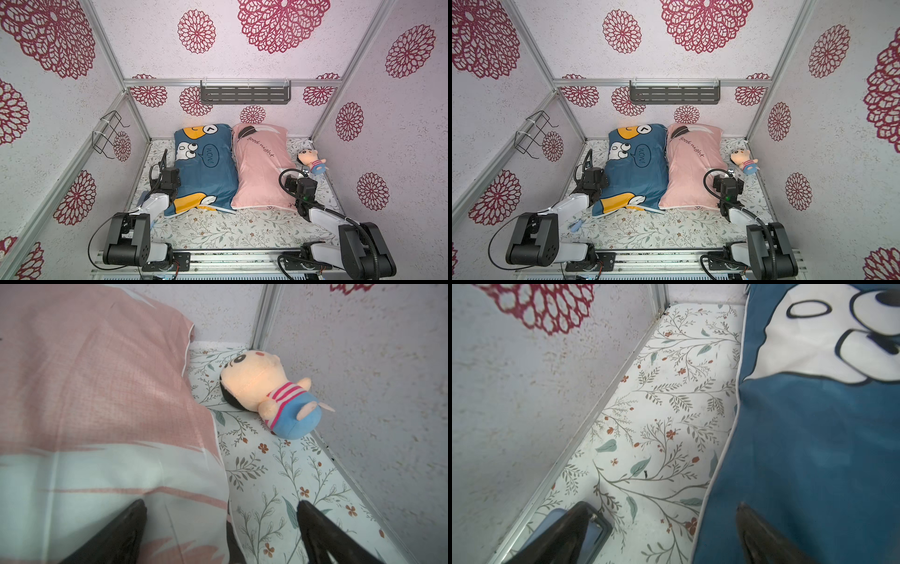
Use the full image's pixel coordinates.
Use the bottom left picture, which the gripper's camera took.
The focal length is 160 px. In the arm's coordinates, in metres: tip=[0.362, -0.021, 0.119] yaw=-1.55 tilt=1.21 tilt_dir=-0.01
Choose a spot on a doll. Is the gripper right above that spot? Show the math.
Doll: pixel (271, 398)
Going straight down, the gripper lands at: (214, 541)
Gap right in the image ≈ 0.077 m
Gap up in the image ≈ 0.158 m
Image right, in the arm's axes = (cos(yaw), sin(yaw)) = (cos(-1.55), sin(-1.55)) = (0.021, -1.000)
Image up, in the arm's axes = (-sin(yaw), cos(yaw)) = (1.000, 0.021)
Move = gap right · image right + gap up · image up = 0.077 · (0.021, -1.000) + 0.158 · (1.000, 0.021) = (0.160, -0.074) m
Target = tip + move = (0.362, -0.021) + (0.160, -0.074) = (0.522, -0.095) m
Distance to move = √(0.160² + (-0.074)²) = 0.176 m
Lined up (within 0.02 m)? 0.176 ≥ 0.02, so no
